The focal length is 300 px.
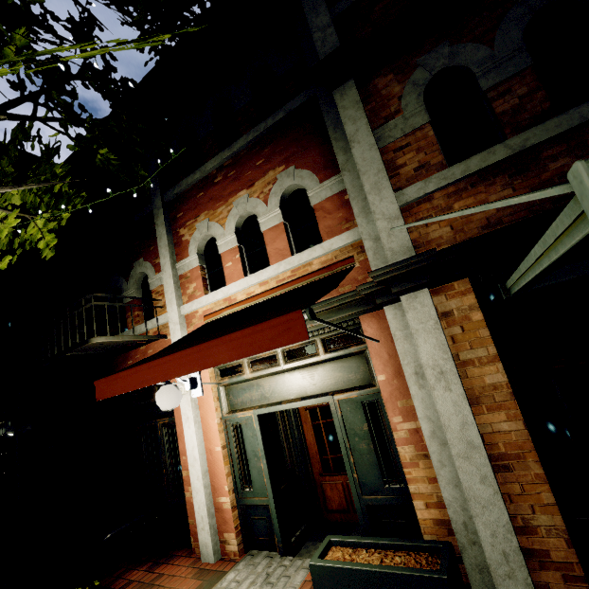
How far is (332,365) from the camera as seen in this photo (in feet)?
14.7

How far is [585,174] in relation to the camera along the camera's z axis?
2.47ft

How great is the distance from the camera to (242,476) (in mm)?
5136

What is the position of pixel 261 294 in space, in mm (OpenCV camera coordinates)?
(-535, 9, 4950)

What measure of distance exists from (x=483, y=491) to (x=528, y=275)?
2.13m

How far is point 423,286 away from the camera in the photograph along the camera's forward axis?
10.5 feet

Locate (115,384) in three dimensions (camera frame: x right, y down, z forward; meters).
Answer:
(-2.07, 1.05, 3.49)

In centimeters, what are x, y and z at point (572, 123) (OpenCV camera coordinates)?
(252, -155, 277)

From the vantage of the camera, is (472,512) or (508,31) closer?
(472,512)

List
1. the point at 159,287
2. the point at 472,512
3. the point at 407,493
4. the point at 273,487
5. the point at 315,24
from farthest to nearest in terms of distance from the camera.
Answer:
the point at 159,287 → the point at 273,487 → the point at 315,24 → the point at 407,493 → the point at 472,512

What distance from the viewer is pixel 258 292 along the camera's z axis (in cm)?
503

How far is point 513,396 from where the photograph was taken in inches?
113

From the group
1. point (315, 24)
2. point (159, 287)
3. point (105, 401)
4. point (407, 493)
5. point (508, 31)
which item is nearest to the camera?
point (508, 31)

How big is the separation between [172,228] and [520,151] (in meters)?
5.79

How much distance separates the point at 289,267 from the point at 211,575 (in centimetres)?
475

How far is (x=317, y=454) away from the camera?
5.58 metres

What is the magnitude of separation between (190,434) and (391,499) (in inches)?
133

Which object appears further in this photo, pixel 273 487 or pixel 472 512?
pixel 273 487

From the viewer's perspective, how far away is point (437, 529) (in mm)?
3449

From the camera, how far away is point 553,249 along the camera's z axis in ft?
4.38

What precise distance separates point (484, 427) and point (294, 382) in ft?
8.54

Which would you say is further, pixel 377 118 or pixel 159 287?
pixel 159 287

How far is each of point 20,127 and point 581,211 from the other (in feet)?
15.9
